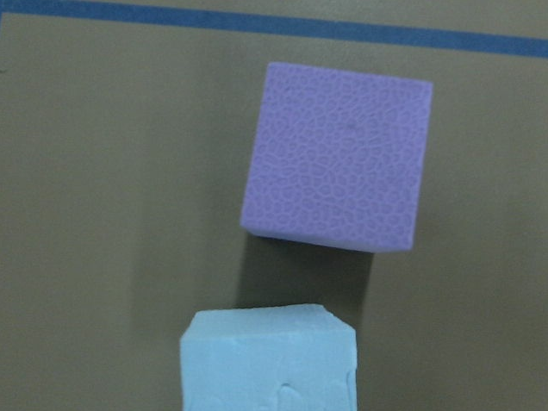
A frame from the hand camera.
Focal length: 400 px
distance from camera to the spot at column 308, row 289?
The spot at column 308, row 289 has a depth from the camera of 197 mm.
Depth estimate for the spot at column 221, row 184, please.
The camera sees the spot at column 221, row 184 at a depth of 204 mm.
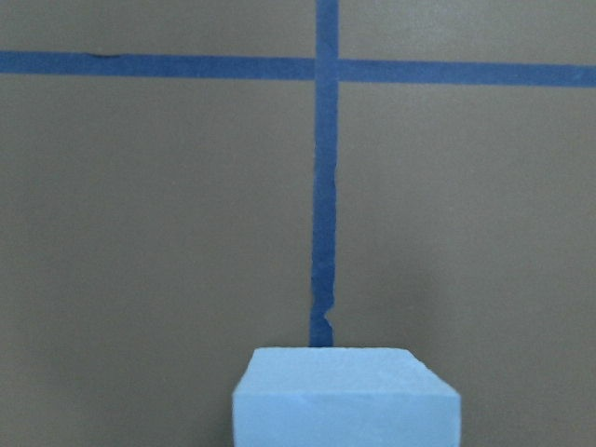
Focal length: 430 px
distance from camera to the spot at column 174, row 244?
The spot at column 174, row 244 has a depth from the camera of 179 mm.
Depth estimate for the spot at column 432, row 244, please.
The camera sees the spot at column 432, row 244 at a depth of 181 mm.
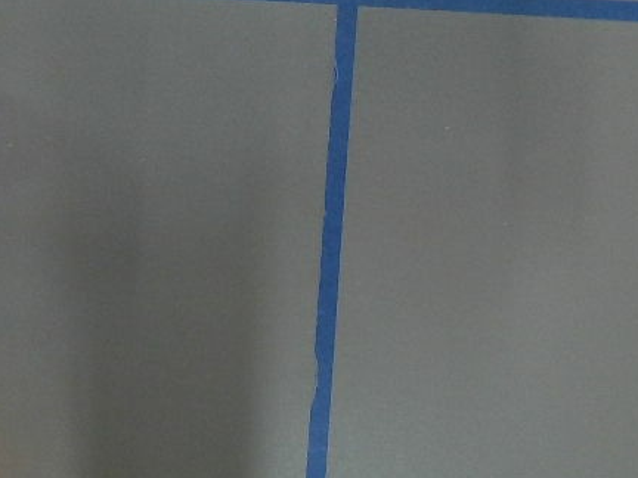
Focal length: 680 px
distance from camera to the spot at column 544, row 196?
The spot at column 544, row 196 has a depth from the camera of 342 mm.
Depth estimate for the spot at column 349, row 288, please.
The camera sees the spot at column 349, row 288 at a depth of 347 mm.
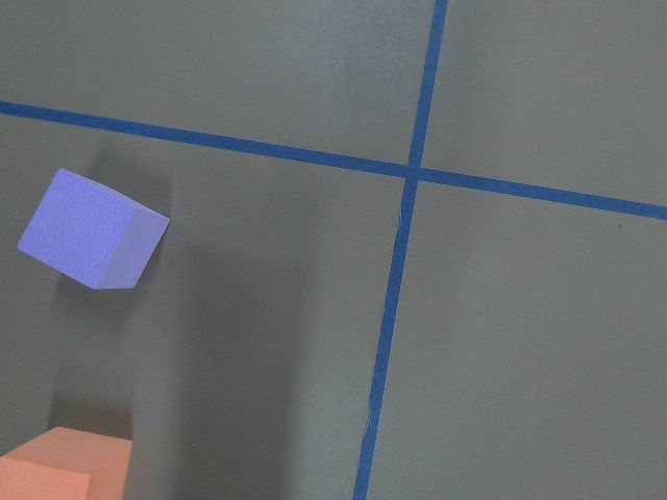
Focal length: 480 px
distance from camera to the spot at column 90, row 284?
The spot at column 90, row 284 has a depth from the camera of 316 mm.
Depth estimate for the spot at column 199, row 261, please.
The camera sees the spot at column 199, row 261 at a depth of 378 mm.
